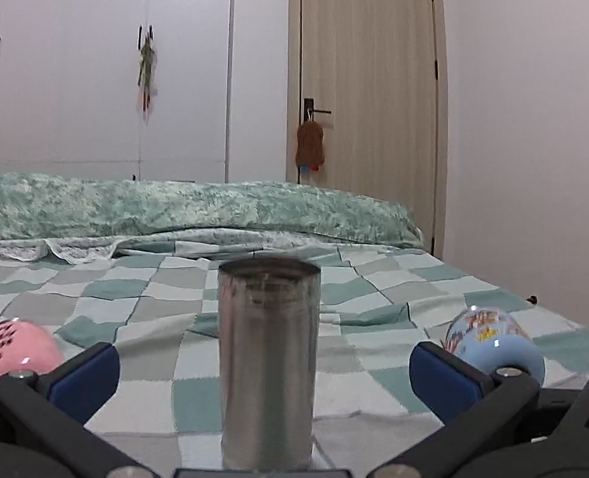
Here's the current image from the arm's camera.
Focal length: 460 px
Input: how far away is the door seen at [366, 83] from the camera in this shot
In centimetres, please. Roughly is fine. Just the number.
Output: 239
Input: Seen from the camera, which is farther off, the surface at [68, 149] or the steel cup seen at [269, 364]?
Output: surface at [68, 149]
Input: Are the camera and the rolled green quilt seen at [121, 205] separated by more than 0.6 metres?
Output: yes
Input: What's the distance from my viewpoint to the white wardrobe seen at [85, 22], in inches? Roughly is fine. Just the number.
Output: 80
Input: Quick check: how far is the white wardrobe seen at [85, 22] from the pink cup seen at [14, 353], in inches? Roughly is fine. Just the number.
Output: 91
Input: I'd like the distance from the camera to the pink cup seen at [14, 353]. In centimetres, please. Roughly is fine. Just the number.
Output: 28
